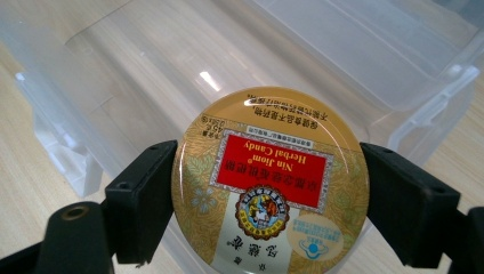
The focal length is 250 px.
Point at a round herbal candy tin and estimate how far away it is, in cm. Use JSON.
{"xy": [269, 188], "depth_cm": 7.4}
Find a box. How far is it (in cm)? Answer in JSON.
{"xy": [124, 74], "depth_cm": 25.7}
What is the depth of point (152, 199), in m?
0.070
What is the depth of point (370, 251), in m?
0.204
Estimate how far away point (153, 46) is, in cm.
27.0
